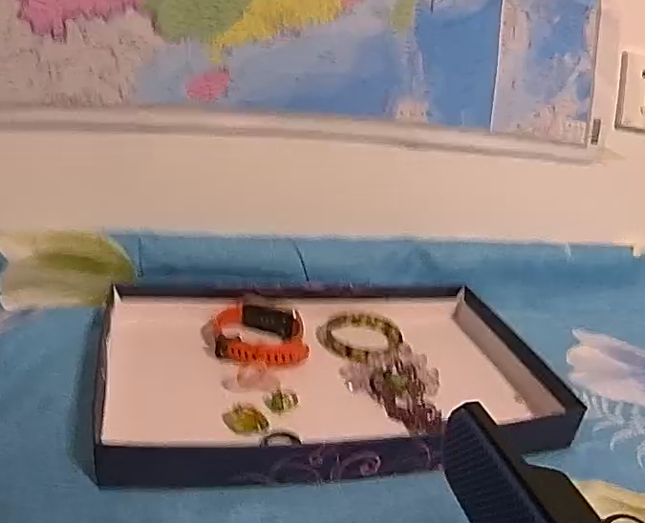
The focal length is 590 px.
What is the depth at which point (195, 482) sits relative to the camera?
0.281 meters

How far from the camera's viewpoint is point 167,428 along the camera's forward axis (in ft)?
1.059

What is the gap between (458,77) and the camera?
533 millimetres

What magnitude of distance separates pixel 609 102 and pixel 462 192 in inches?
8.54

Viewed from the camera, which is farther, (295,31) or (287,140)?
(287,140)

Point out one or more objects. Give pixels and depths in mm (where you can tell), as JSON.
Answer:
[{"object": "purple bead bracelet", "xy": [406, 394]}, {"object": "dark blue shallow box", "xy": [268, 465], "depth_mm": 288}, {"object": "orange smartwatch", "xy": [257, 335]}, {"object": "green bangle", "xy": [357, 335]}]

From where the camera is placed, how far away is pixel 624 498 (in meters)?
0.306

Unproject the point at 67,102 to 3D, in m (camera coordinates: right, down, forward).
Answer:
(-0.209, -0.134, 0.444)

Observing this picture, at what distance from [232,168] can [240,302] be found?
12.9 cm

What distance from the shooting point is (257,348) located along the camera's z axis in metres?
0.393

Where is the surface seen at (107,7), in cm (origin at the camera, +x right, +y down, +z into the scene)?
(-16.9, -21.0, 42.5)

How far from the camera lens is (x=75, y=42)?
1.403 ft

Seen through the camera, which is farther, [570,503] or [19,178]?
[19,178]

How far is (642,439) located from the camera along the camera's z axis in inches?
14.39

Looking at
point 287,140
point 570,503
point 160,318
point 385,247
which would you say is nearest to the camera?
point 570,503

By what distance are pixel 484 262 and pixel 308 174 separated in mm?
204

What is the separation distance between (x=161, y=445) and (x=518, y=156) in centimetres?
46.4

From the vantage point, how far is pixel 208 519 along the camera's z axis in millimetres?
265
